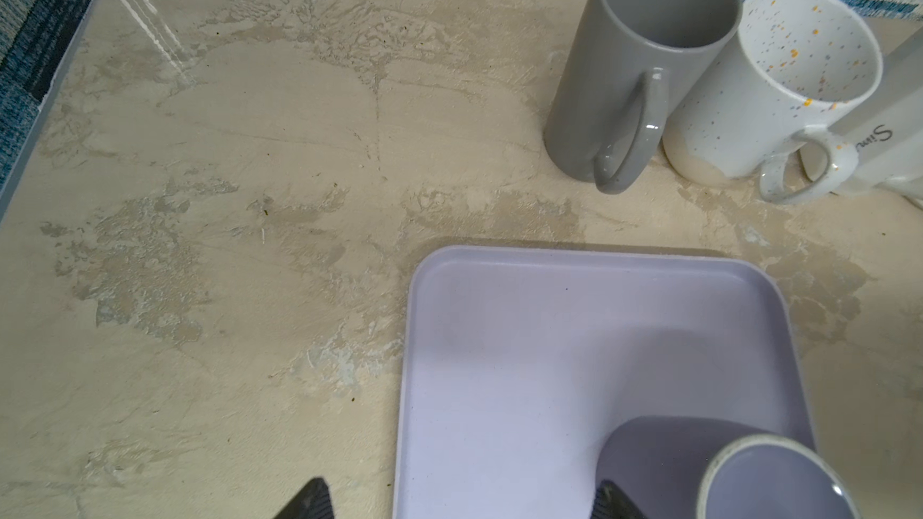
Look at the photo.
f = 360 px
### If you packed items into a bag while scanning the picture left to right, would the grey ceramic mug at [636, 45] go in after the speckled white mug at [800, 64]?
No

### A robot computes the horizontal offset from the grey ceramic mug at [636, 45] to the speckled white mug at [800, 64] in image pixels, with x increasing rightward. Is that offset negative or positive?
Positive

